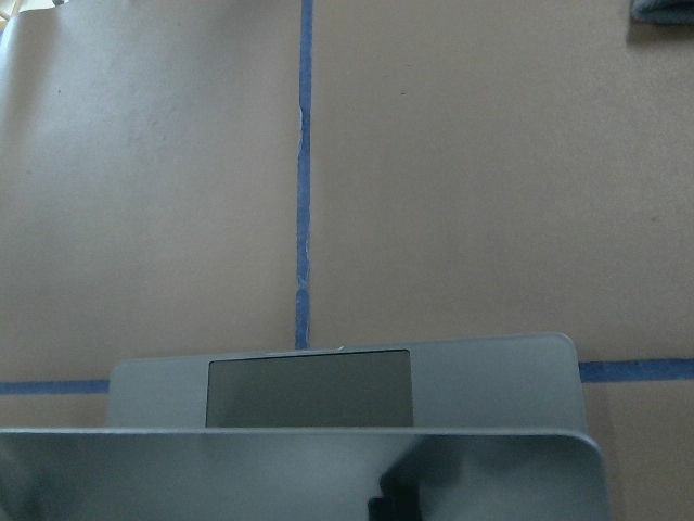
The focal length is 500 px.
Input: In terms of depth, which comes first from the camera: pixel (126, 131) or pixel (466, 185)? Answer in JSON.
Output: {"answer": "pixel (466, 185)"}
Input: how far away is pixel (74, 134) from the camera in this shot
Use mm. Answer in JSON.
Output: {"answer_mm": 470}
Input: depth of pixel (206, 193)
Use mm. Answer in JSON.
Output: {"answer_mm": 384}
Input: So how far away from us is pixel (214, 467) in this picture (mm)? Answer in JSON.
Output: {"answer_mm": 183}
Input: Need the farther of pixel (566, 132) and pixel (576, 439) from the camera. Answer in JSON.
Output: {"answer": "pixel (566, 132)"}
